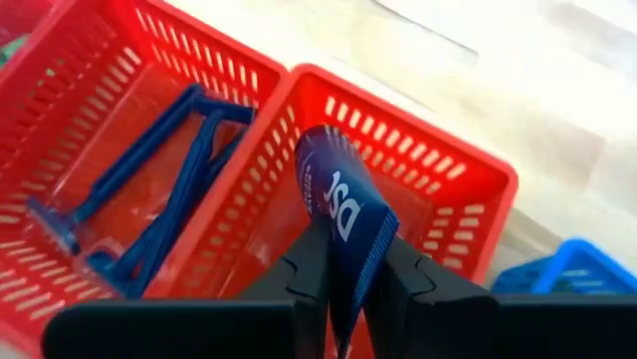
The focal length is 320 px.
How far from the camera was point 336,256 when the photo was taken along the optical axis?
0.290ft

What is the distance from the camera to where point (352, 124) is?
0.166 metres

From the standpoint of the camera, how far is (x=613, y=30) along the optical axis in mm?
225

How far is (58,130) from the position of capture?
0.592ft

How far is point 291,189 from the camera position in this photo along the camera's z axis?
0.632 ft

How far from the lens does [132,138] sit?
19.7 cm

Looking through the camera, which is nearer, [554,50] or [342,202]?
[342,202]

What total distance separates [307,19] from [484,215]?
0.553 ft

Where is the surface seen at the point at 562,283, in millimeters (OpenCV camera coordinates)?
(121, 52, 157)

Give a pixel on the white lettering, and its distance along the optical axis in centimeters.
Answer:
[347, 229], 8.6 centimeters

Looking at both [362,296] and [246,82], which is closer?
[362,296]

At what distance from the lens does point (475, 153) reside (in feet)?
0.470

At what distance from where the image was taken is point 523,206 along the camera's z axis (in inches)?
7.73

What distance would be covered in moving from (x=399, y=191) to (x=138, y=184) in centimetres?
15.5

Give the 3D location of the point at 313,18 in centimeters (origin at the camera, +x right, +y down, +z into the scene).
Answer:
(-0.2, -11.0, 22.2)

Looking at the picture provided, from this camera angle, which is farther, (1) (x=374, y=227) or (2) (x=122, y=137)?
(2) (x=122, y=137)

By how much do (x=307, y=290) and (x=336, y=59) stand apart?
0.606 feet

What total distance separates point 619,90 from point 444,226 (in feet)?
0.545
